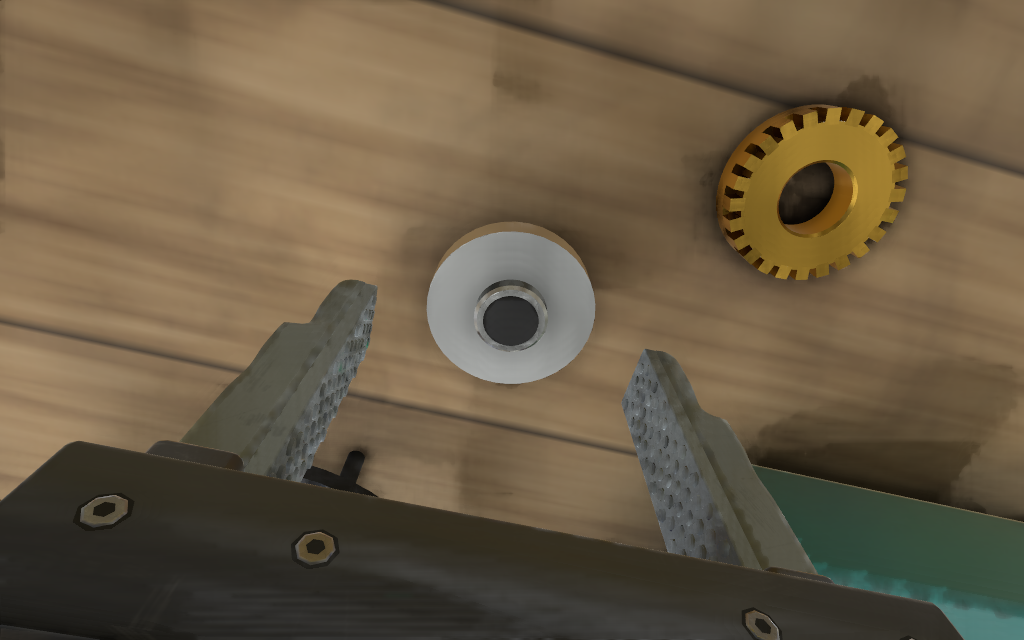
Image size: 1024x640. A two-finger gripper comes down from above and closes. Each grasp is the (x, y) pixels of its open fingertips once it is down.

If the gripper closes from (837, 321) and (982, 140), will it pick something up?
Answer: No

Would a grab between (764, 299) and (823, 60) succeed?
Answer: Yes

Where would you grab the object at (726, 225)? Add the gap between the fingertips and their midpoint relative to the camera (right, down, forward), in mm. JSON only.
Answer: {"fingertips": [[738, 286], [878, 78]], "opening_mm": 82, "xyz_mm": [106, -47, 195]}

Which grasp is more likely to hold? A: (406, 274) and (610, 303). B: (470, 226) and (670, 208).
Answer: A

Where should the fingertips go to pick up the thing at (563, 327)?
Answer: [[407, 282], [613, 285]]

